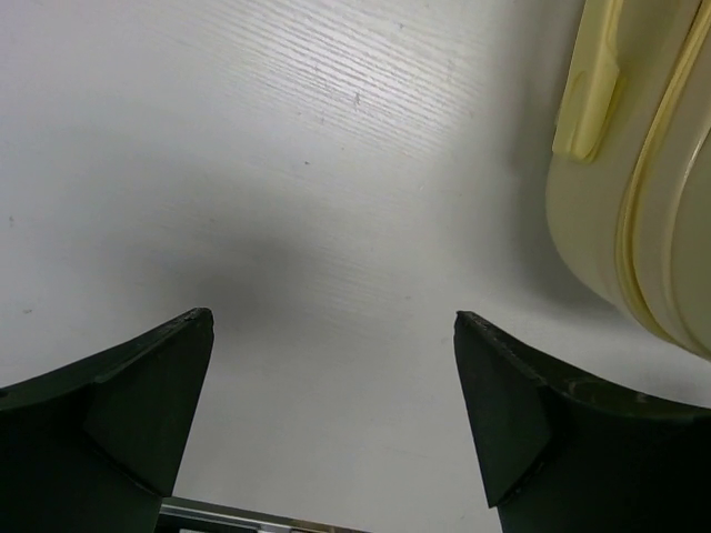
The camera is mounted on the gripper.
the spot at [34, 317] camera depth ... 302 millimetres
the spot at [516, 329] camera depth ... 353 millimetres
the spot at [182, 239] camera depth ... 299 millimetres
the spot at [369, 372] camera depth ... 348 millimetres
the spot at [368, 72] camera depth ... 281 millimetres
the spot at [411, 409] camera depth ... 364 millimetres
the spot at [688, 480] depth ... 51 millimetres
